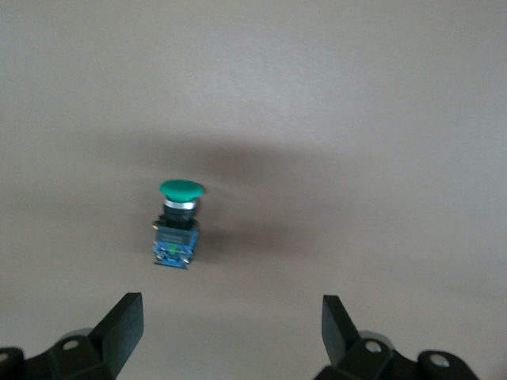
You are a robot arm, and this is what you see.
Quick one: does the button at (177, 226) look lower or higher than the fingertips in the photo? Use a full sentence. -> In the photo, the button at (177, 226) appears higher than the fingertips.
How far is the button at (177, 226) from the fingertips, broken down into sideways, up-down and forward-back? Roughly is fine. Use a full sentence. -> In the tool frame, the button at (177, 226) is offset from the fingertips by 6 centimeters to the left, 1 centimeter up and 12 centimeters forward.
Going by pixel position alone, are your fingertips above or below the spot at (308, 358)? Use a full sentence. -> The fingertips appear above the spot at (308, 358) in the 2D image.
